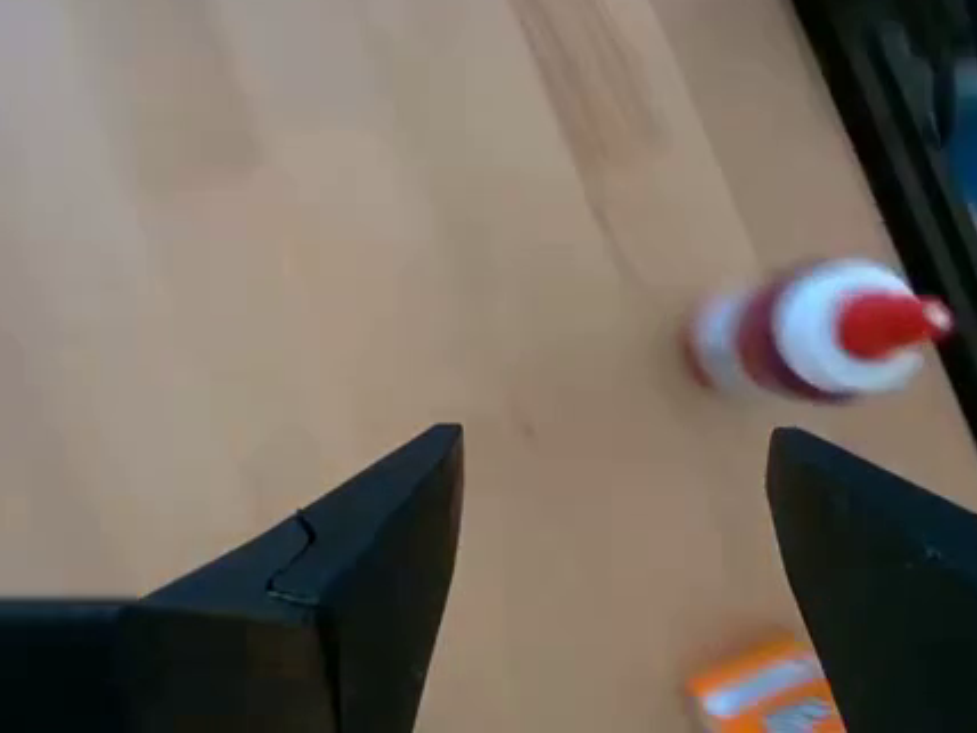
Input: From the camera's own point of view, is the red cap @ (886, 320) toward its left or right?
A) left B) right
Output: B
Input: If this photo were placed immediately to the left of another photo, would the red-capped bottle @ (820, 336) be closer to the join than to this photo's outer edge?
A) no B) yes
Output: B
